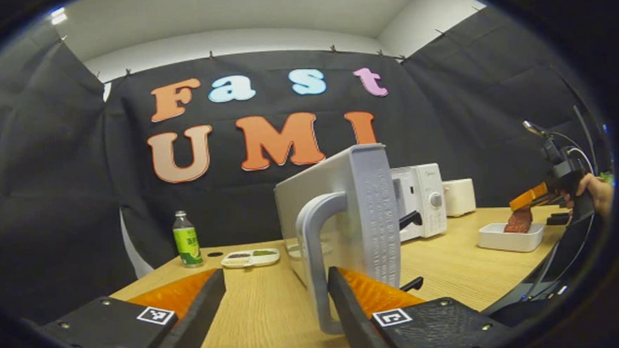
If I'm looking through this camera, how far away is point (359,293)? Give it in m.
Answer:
0.110
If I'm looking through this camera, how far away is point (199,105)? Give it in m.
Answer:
1.002
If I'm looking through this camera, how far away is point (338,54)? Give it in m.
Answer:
1.130
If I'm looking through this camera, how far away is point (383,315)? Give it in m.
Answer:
0.076
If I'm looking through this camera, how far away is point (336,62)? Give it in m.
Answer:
1.108
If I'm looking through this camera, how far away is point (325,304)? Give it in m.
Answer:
0.138
